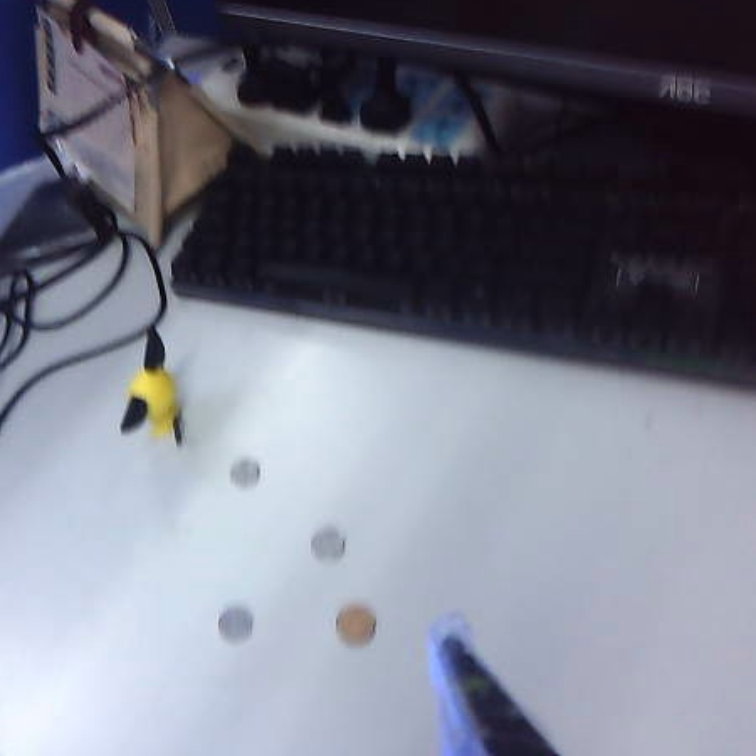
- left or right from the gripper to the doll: Left
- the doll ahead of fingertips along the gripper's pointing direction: 31.4 centimetres
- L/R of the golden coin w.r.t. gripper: Right
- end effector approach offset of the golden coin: 20.1 centimetres
